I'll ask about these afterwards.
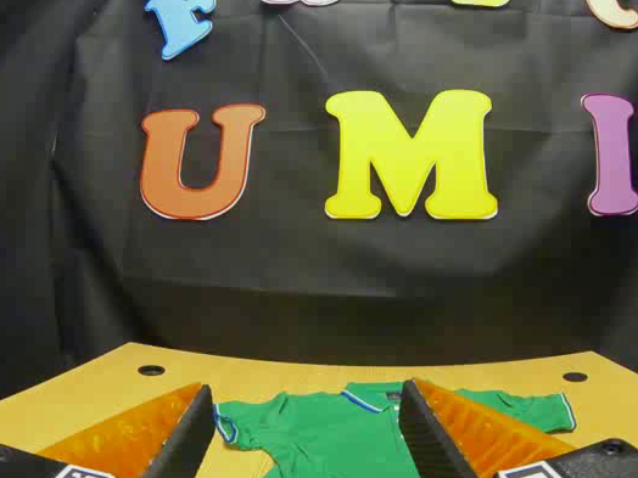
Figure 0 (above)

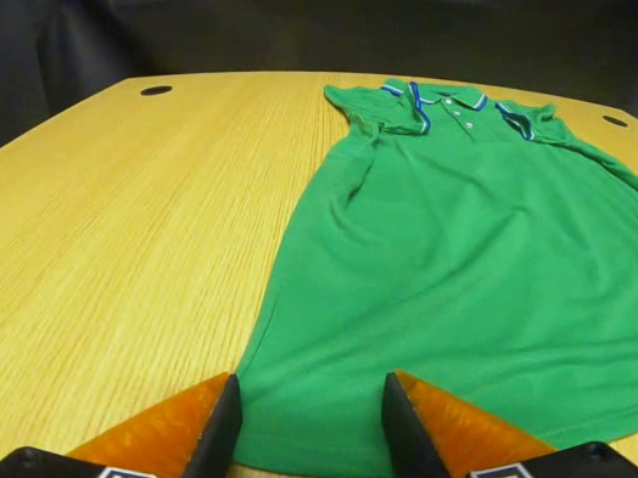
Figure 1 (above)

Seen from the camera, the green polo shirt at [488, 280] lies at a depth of 0.209 metres.
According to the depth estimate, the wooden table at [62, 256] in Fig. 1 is 0.223 metres from the camera.
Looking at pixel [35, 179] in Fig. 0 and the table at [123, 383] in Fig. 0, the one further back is pixel [35, 179] in Fig. 0.
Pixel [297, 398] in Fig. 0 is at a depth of 0.588 metres.
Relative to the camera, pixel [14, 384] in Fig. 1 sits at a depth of 0.140 metres.
